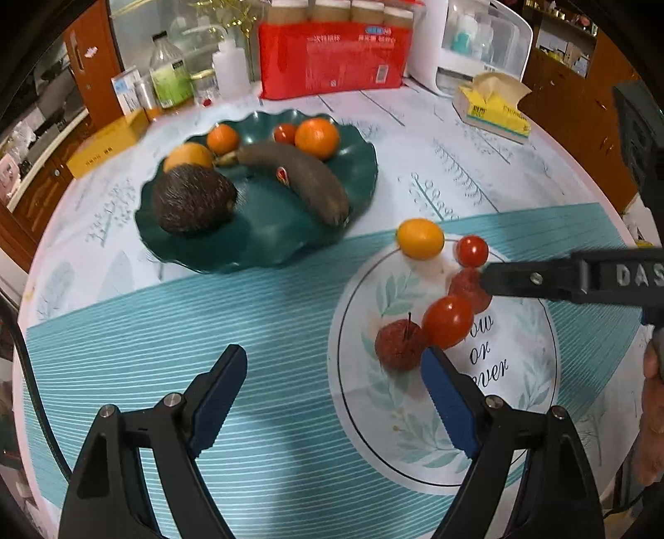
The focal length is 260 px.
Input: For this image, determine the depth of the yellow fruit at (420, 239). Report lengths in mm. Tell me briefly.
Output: Along the camera's viewing axis, the yellow fruit at (420, 239) is 171 millimetres out.
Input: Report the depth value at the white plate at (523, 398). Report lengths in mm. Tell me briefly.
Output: The white plate at (523, 398) lies at roughly 135 millimetres from the camera.
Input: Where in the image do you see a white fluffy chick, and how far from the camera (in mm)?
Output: I don't see any white fluffy chick in this image.
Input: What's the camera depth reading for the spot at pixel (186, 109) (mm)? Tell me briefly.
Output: The spot at pixel (186, 109) sits 365 millimetres from the camera.
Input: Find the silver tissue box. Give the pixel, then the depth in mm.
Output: I don't see any silver tissue box in this image.
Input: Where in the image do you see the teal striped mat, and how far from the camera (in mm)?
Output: (208, 332), 161 millimetres
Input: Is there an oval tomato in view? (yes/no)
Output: Yes.
